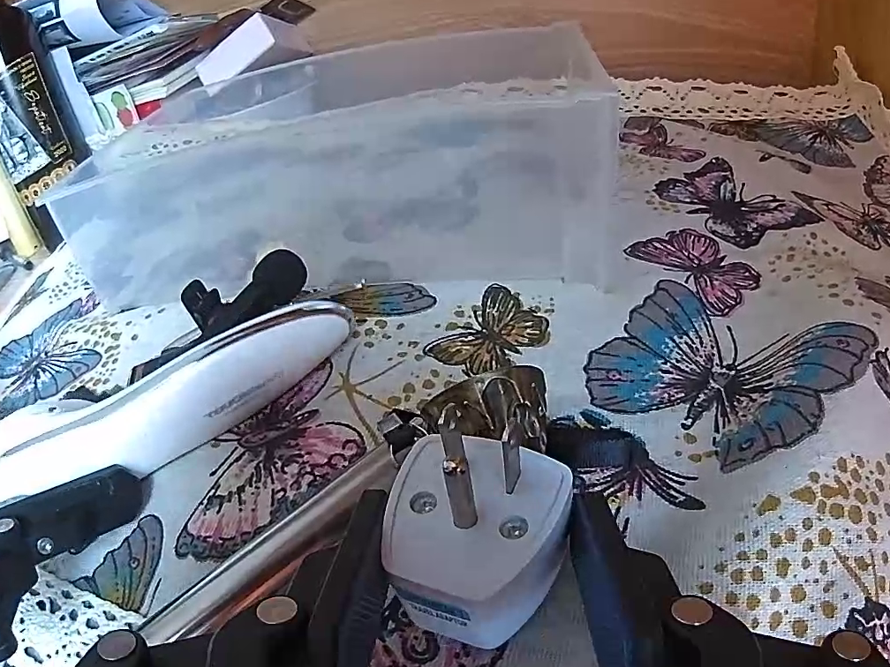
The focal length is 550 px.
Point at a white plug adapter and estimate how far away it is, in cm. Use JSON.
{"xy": [476, 581], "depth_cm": 9.4}
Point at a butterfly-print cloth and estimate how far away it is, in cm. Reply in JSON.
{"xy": [834, 385], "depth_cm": 12.8}
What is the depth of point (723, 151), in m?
0.272
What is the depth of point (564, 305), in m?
0.192
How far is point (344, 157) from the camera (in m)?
0.172
